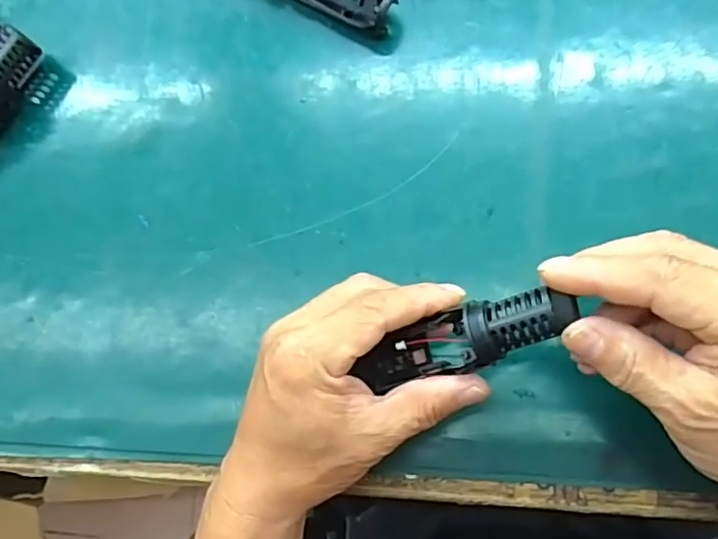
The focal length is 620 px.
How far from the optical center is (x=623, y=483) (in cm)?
30.8

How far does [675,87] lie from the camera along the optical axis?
13.38 inches

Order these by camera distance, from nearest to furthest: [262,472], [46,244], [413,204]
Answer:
[262,472], [413,204], [46,244]

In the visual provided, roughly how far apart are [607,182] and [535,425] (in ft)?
0.451

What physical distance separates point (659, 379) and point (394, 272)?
0.157m

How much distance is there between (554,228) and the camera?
338 mm

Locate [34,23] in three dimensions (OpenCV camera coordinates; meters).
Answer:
(-0.208, -0.156, 0.424)

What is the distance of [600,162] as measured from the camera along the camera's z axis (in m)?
0.341

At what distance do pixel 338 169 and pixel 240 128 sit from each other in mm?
66

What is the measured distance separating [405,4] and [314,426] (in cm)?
25.2

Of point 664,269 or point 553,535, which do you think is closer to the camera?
point 664,269

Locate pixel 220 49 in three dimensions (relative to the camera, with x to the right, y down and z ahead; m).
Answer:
(-0.083, -0.132, 0.396)

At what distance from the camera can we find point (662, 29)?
1.143 ft

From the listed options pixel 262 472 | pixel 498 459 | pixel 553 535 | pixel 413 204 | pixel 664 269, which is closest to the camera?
pixel 664 269

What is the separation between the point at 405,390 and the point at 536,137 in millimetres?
164

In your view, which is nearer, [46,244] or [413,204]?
[413,204]

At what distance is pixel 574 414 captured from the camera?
0.317 m

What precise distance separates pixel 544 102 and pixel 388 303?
0.158 m

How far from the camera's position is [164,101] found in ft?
1.298

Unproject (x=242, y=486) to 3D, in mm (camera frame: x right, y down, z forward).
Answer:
(-53, 101, 282)

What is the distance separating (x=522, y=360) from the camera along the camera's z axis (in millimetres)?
328

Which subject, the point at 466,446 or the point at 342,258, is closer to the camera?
the point at 466,446

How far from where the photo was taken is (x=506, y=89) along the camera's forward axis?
358mm
